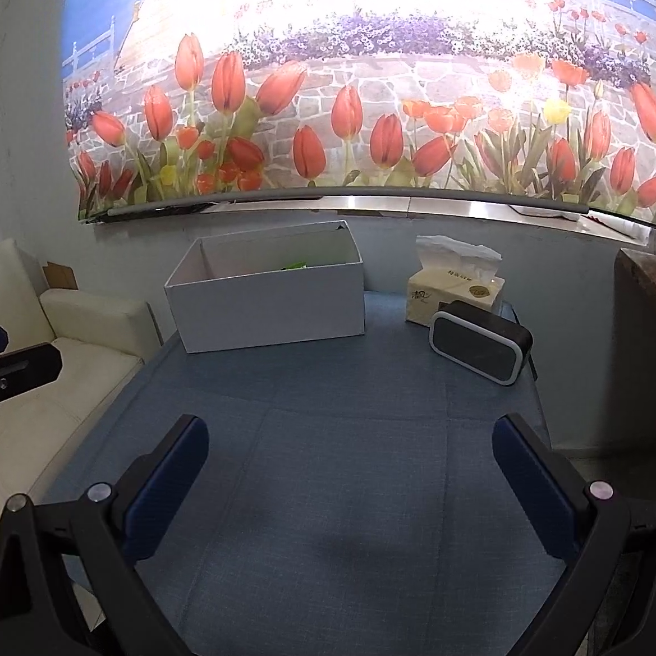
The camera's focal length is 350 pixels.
<question>Can you tell me which is farther away, the dark speaker seen at (479, 339) or the cream tissue pack seen at (457, 271)?</question>
<answer>The cream tissue pack</answer>
<question>How far is the dark speaker seen at (479, 339) from the cream tissue pack seen at (457, 271)?</question>
<answer>5.0in</answer>
<question>width of the dark speaker seen at (479, 339)?</question>
<answer>3.2in</answer>
